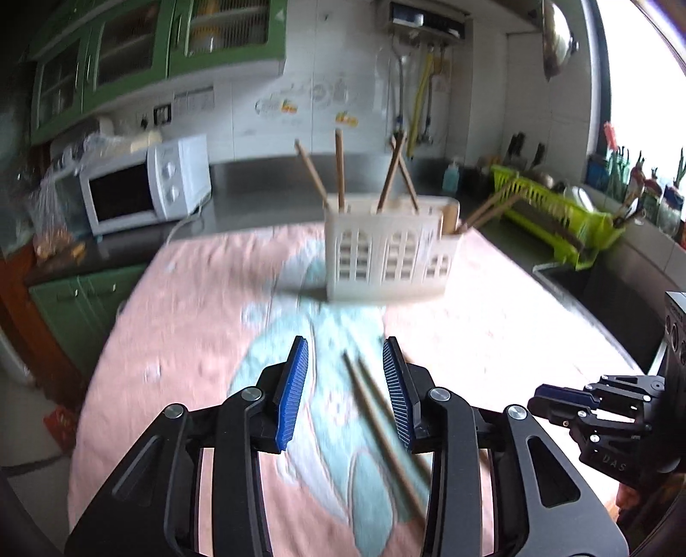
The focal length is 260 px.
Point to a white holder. (388, 253)
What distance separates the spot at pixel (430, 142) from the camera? 42.5 in
